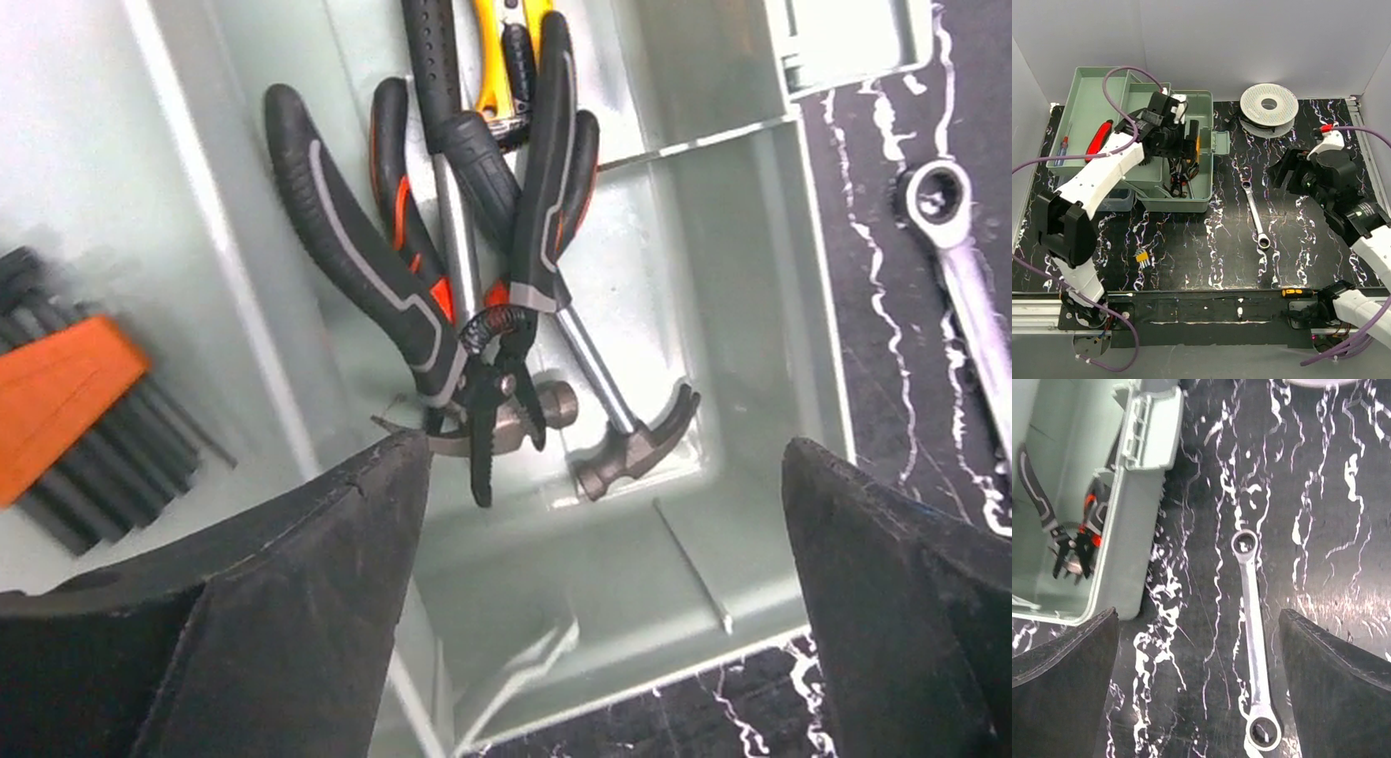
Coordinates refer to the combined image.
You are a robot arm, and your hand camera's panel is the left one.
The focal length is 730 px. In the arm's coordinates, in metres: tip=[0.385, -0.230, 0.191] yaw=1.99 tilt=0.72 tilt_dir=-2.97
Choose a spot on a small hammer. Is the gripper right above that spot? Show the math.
Small hammer: at (634, 440)
Spot straight below the gripper: (535, 347)
Gap right in the image ≈ 0.044 m
Gap up in the image ≈ -0.047 m
Image right, in the arm's axes = (cos(yaw), sin(yaw)) = (cos(1.99), sin(1.99)) = (-0.407, 0.913)
Image up, in the arm's axes = (-sin(yaw), cos(yaw)) = (-0.913, -0.407)
Move = gap right * image right + gap up * image up = 0.044 * (-0.407, 0.913) + (-0.047) * (-0.913, -0.407) = (0.025, 0.059) m
Target = tip + move = (0.385, -0.230) + (0.025, 0.059) = (0.410, -0.171) m
Length of the move = sqrt(0.025^2 + 0.059^2) = 0.064 m
Lined up (within 0.02 m)? 0.064 >= 0.02, so no
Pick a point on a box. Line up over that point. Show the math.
Box: at (703, 291)
Spot straight below the gripper: (535, 347)
Gap right in the image ≈ 0.074 m
Gap up in the image ≈ 0.019 m
Image right, in the arm's axes = (cos(yaw), sin(yaw)) = (cos(1.99), sin(1.99)) = (-0.407, 0.913)
Image up, in the arm's axes = (-sin(yaw), cos(yaw)) = (-0.913, -0.407)
Move = gap right * image right + gap up * image up = 0.074 * (-0.407, 0.913) + 0.019 * (-0.913, -0.407) = (-0.047, 0.060) m
Target = tip + move = (0.385, -0.230) + (-0.047, 0.060) = (0.338, -0.170) m
Length of the move = sqrt((-0.047)^2 + 0.060^2) = 0.076 m
Lined up to begin with (within 0.02 m)? 0.076 >= 0.02, so no
